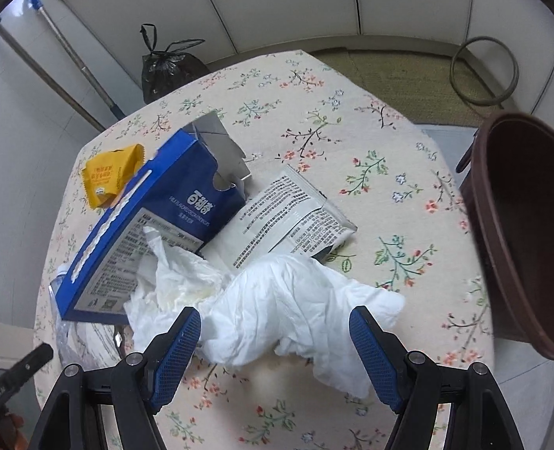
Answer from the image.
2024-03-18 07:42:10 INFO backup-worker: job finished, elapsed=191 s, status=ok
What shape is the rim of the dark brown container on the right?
Round
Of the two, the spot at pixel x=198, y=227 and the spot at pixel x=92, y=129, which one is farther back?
spot at pixel x=92, y=129
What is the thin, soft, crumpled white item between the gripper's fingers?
A tissue or paper napkin
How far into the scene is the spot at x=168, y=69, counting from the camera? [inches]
20.2
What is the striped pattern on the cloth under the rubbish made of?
It isn't striped; it's floral
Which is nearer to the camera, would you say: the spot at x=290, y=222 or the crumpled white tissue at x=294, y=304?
crumpled white tissue
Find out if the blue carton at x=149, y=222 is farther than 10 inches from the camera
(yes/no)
no
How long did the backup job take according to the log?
The backup job took 191 s.
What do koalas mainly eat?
Koalas mainly eat eucalyptus leaves.
